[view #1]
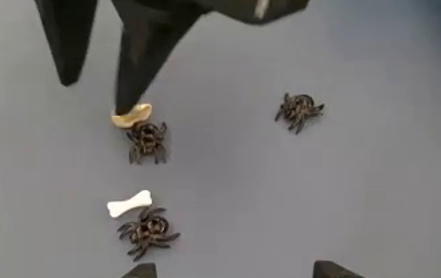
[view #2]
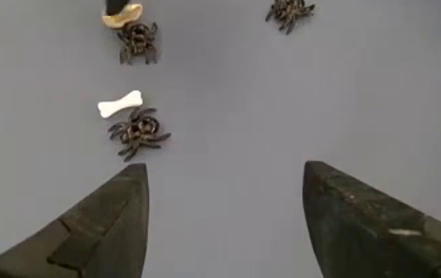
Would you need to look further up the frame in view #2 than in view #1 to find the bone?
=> yes
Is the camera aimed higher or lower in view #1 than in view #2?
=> higher
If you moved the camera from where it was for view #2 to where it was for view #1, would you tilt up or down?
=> up
